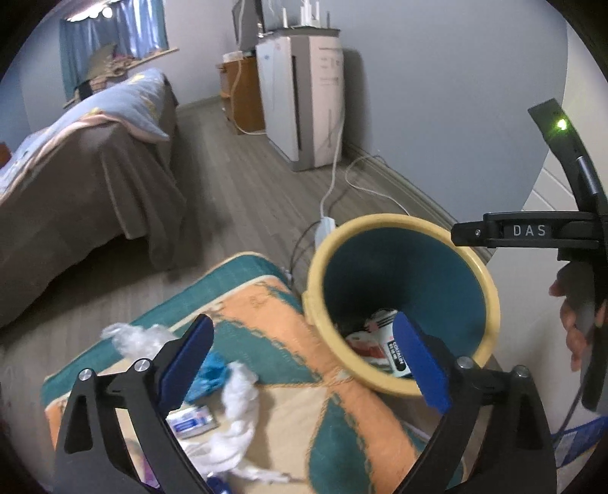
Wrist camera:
Which sits in front relative to the camera, the white appliance at pixel x=304, y=95 or the patterned mat at pixel x=288, y=342?
A: the white appliance B: the patterned mat
B

Distance of the small box at pixel x=191, y=418 from the lens?
A: 27.2 centimetres B: 11.9 centimetres C: 18.0 centimetres D: 7.9 centimetres
C

Kindly provide the distance between point x=291, y=76 and the small box at pixel x=191, y=418.
A: 154.7 centimetres B: 90.8 centimetres
B

Estimate depth: the blue wrapper at pixel x=213, y=371.
A: 37.7 centimetres B: 9.8 centimetres C: 73.7 centimetres D: 19.3 centimetres
D

Find the distance between point x=291, y=76 and the camera.
A: 127.5 centimetres B: 32.5 centimetres C: 64.3 centimetres
C

camera to point x=274, y=387 distance pls
A: 21.1 centimetres B: 10.9 centimetres C: 5.7 centimetres
A

In this picture, how far from the camera is point x=256, y=175?
A: 49.7 centimetres B: 93.9 centimetres C: 177.5 centimetres
B

